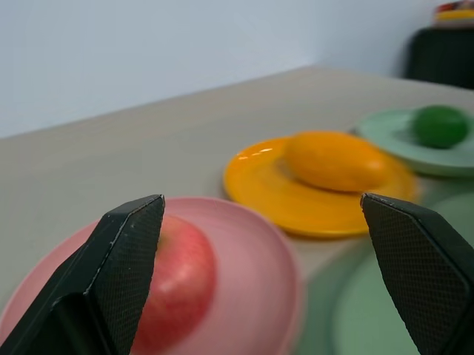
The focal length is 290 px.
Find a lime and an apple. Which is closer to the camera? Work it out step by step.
Lime: pixel (440, 126), depth ~ 34.7 cm
Apple: pixel (185, 275), depth ~ 16.8 cm
Comparison: 16.8 < 34.7
Answer: apple
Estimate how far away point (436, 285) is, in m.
0.063
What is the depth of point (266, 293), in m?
0.192
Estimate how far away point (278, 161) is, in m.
0.358
